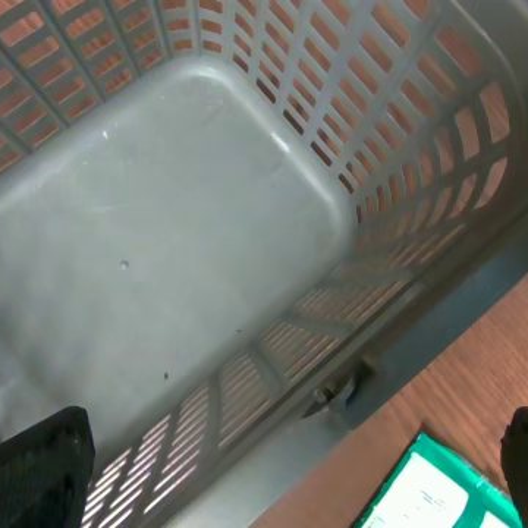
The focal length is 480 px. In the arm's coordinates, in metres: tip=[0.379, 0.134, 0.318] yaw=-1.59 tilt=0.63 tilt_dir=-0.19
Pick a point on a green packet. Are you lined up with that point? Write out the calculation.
Green packet: at (434, 493)
Spot straight below the gripper: (245, 364)
Offset right in the image: about 0.165 m
Offset up in the image: about -0.108 m
Image right, in the arm's axes = (cos(yaw), sin(yaw)) = (cos(-1.59), sin(-1.59)) = (-0.019, -1.000)
Image up, in the arm's axes = (-sin(yaw), cos(yaw)) = (1.000, -0.019)
Move = offset right * image right + offset up * image up = 0.165 * (-0.019, -1.000) + (-0.108) * (1.000, -0.019) = (-0.111, -0.163) m
New position = tip + move = (0.379, 0.134) + (-0.111, -0.163) = (0.268, -0.029) m
Distance to move = sqrt((-0.111)^2 + (-0.163)^2) = 0.197 m
Lined up (within 0.02 m)? 0.197 >= 0.02, so no
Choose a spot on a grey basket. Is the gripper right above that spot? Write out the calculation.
Grey basket: at (170, 192)
Spot straight below the gripper: (245, 364)
Offset right in the image: about -0.070 m
Offset up in the image: about 0.147 m
Image right, in the arm's axes = (cos(yaw), sin(yaw)) = (cos(-1.59), sin(-1.59)) = (-0.019, -1.000)
Image up, in the arm's axes = (-sin(yaw), cos(yaw)) = (1.000, -0.019)
Move = offset right * image right + offset up * image up = -0.070 * (-0.019, -1.000) + 0.147 * (1.000, -0.019) = (0.148, 0.067) m
New position = tip + move = (0.379, 0.134) + (0.148, 0.067) = (0.527, 0.201) m
Distance to move = sqrt(0.148^2 + 0.067^2) = 0.162 m
Lined up (within 0.02 m)? 0.162 >= 0.02, so no
